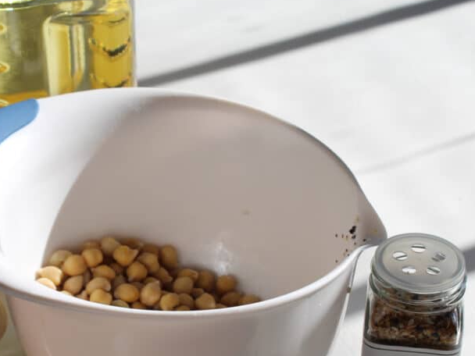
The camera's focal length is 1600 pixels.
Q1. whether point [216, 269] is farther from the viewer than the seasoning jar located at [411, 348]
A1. Yes

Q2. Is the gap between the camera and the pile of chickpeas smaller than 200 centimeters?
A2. Yes

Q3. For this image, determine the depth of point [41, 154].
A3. 75.6 centimeters

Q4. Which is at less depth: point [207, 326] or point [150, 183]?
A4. Point [207, 326]

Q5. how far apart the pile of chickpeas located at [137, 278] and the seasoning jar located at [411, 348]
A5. 15.7 centimeters

